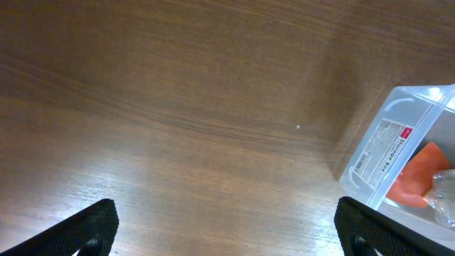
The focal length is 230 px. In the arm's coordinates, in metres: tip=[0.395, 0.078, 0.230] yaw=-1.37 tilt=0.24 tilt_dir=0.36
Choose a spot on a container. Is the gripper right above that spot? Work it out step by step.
Container: pixel (413, 121)
Going straight down, the gripper lands at: (234, 116)
Gap right in the picture: about 0.193 m
Gap up in the picture: about 0.011 m (as if seen from straight overhead; perspective puts the point's pixel below the landing spot)
Picture right, in the arm's axes = (cos(yaw), sin(yaw)) = (cos(-1.37), sin(-1.37)) = (0.199, -0.980)
Picture up, in the arm's axes = (-sin(yaw), cos(yaw)) = (0.980, 0.199)
Move = gap right * picture right + gap up * picture up = 0.193 * (0.199, -0.980) + 0.011 * (0.980, 0.199) = (0.049, -0.187) m
Goal = tip + move = (0.395, 0.078) + (0.049, -0.187) = (0.444, -0.109) m
Distance to move = sqrt(0.049^2 + (-0.187)^2) = 0.193 m
Lined up (within 0.02 m)? 0.193 >= 0.02, so no
